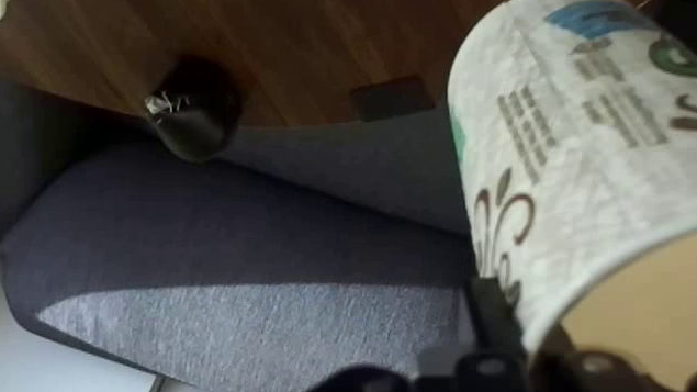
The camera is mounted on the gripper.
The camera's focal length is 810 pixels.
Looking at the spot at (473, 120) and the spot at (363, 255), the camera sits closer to the spot at (473, 120).
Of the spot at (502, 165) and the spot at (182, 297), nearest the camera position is the spot at (502, 165).
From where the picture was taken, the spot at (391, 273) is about 148 cm away.
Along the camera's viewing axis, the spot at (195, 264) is 140 cm out.
